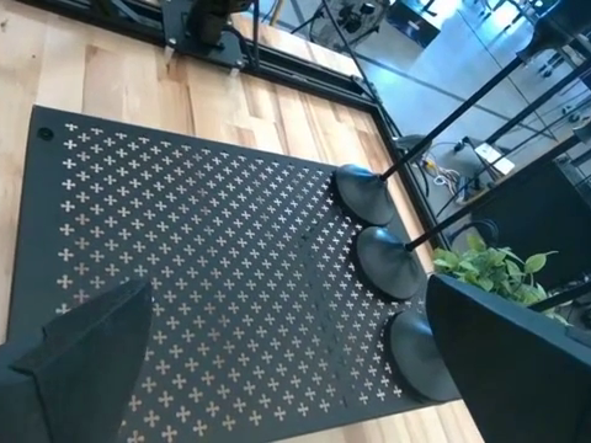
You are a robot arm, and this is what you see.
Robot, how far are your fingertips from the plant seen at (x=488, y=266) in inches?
about 15.9 inches

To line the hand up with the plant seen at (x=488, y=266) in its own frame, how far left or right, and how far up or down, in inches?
9.4 inches right, 5.5 inches down

